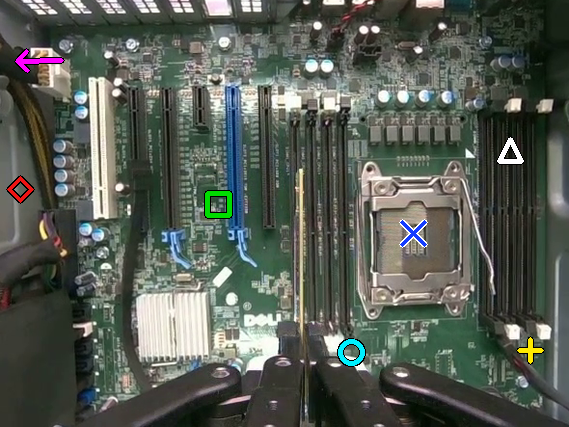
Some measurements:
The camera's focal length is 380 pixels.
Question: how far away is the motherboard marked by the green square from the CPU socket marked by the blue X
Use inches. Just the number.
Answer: 5

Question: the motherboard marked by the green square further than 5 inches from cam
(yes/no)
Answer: yes

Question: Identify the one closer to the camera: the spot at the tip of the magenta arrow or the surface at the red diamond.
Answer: spot at the tip of the magenta arrow

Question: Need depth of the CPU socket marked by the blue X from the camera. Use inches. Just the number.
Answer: 10

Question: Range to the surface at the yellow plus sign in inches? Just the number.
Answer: 10

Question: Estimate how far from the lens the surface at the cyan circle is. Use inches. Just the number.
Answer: 10

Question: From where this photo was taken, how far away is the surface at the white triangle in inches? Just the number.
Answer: 10

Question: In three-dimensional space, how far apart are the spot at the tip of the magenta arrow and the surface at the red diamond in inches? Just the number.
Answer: 3

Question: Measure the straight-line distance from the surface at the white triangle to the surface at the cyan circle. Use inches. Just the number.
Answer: 7

